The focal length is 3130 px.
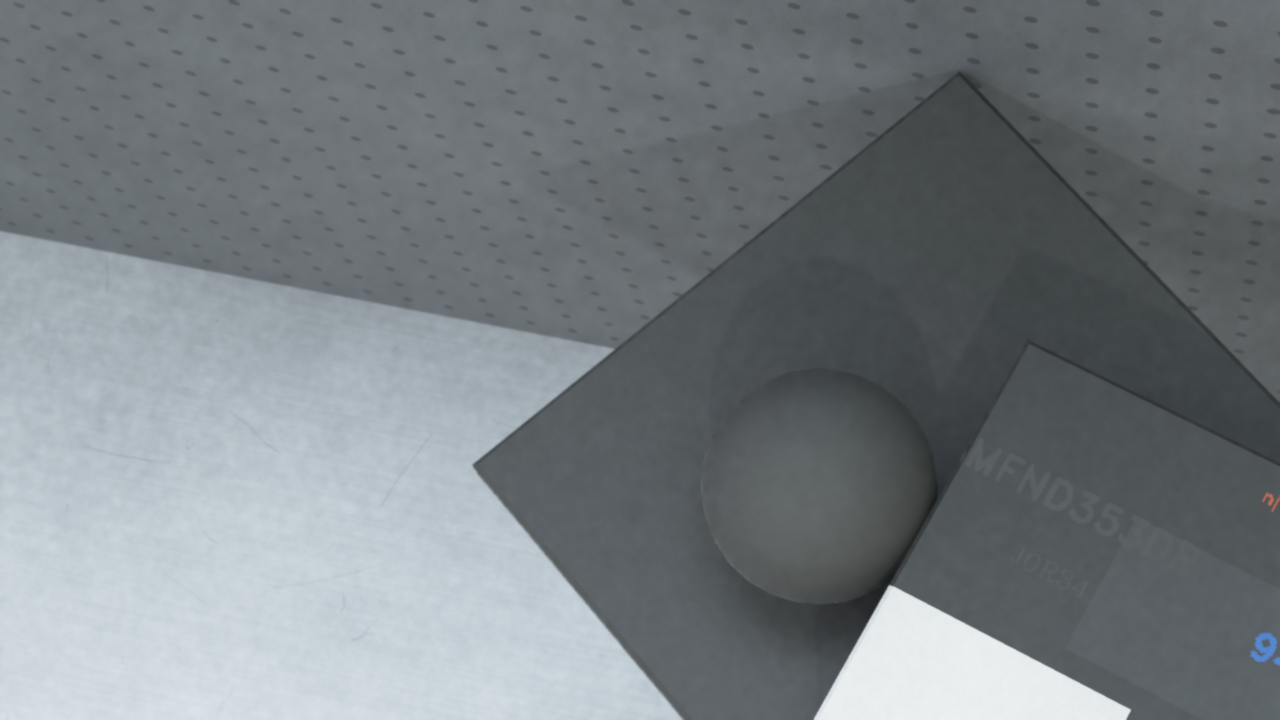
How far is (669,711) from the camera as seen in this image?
29.84 inches

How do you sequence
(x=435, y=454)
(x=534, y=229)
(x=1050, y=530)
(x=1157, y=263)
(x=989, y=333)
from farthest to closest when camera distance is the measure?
(x=435, y=454)
(x=534, y=229)
(x=1157, y=263)
(x=989, y=333)
(x=1050, y=530)

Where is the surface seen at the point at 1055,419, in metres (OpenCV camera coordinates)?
(0.069, 0.010, 0.520)

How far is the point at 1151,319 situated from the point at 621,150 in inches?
5.71

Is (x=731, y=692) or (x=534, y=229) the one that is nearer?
(x=731, y=692)

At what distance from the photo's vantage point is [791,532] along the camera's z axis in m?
0.511

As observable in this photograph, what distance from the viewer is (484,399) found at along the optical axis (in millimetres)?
791

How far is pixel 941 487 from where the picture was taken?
1.795 ft

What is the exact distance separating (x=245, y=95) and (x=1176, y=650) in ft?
0.876

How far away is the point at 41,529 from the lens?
795 millimetres

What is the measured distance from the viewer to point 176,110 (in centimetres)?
70.0

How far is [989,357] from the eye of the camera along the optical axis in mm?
554

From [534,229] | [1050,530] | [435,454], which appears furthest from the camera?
[435,454]

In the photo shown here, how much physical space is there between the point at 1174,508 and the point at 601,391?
108mm

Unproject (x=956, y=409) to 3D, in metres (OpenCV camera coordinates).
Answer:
(0.056, 0.009, 0.551)

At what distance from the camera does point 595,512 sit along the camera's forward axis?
1.818 feet

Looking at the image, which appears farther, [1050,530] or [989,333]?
[989,333]

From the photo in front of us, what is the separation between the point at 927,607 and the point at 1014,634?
15 mm

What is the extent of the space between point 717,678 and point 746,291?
0.234 feet

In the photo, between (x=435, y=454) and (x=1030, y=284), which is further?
(x=435, y=454)

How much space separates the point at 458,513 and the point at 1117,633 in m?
0.301

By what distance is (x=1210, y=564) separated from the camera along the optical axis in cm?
50.8

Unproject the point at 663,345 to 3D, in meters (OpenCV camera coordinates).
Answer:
(0.004, -0.003, 0.563)
